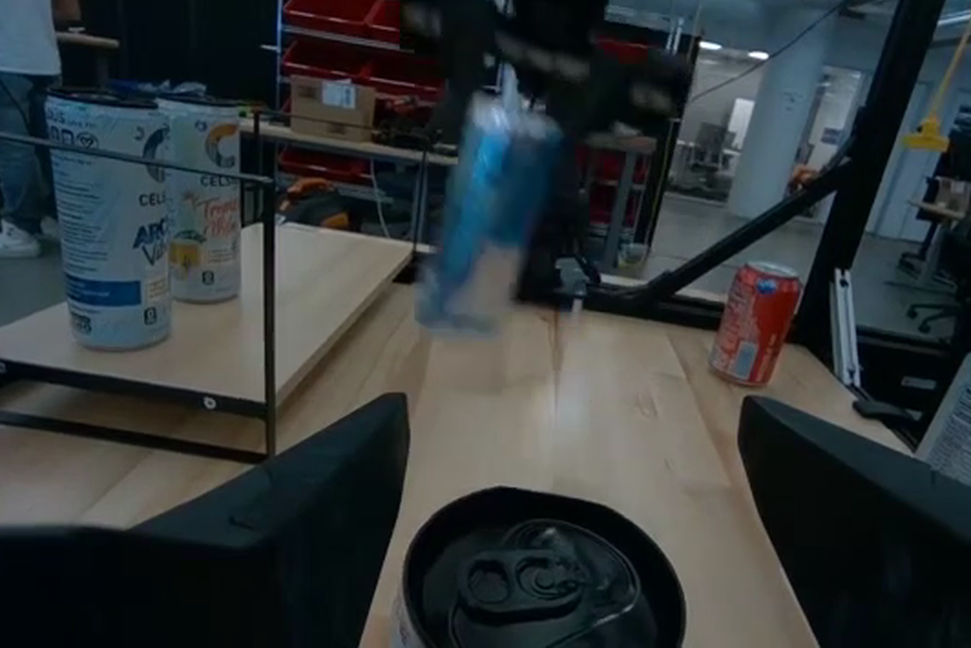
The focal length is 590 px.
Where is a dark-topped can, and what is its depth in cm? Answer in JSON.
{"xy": [541, 579], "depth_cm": 11.3}
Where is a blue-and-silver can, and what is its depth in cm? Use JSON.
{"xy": [484, 214], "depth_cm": 32.1}
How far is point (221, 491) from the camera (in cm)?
6.6
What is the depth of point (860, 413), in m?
0.600
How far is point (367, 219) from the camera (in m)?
3.297
